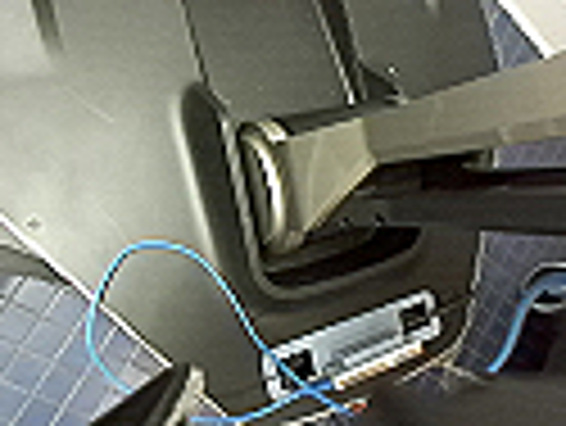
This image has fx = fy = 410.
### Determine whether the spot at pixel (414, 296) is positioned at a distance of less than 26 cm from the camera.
No

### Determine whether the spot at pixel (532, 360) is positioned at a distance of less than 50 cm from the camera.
No

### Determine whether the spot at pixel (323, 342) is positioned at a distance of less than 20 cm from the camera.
No

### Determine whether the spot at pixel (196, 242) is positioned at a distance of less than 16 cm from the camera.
No

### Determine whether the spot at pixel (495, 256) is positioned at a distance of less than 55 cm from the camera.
No

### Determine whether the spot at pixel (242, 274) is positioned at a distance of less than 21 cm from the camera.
No

